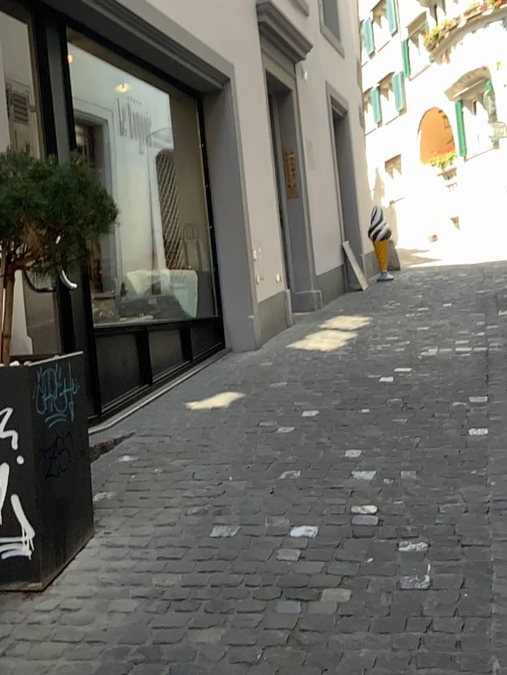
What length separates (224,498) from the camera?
4106mm

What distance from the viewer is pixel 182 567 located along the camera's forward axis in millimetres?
3418

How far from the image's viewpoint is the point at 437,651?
269 cm

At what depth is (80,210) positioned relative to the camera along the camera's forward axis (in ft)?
11.3

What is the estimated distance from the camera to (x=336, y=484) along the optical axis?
164 inches

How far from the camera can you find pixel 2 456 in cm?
331

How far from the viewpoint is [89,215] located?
3.48 metres

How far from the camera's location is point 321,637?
9.27 feet

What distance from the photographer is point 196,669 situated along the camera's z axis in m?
2.70
